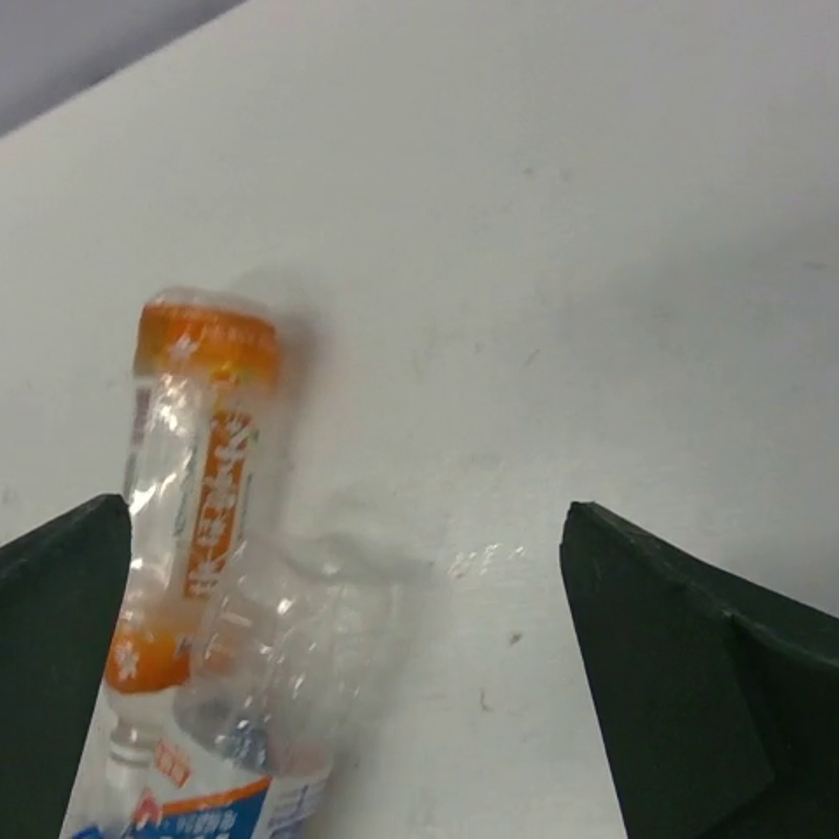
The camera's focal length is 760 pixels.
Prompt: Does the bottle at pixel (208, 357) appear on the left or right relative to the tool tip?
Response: Left, no doubt.

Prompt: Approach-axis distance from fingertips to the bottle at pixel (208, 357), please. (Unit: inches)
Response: About 6.0 in, forward only.

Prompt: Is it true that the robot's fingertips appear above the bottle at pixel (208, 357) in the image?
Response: No.

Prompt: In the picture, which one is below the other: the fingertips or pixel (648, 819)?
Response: In the picture, pixel (648, 819) is below the fingertips.

